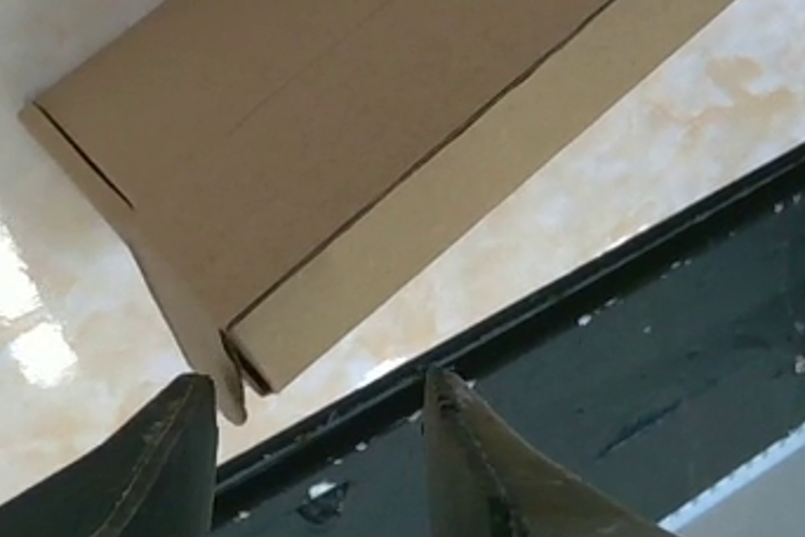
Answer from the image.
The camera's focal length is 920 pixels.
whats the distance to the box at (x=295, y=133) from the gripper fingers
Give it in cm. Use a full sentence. The separation between the fingertips and the box at (x=295, y=133) measures 4.7 cm.
